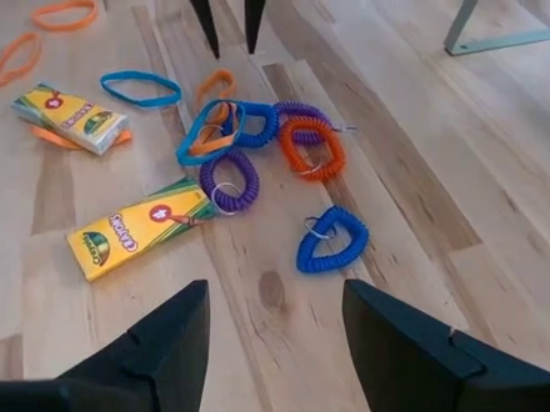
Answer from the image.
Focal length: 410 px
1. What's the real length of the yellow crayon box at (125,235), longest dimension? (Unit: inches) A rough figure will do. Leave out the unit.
4
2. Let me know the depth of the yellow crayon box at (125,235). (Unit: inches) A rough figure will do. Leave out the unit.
11
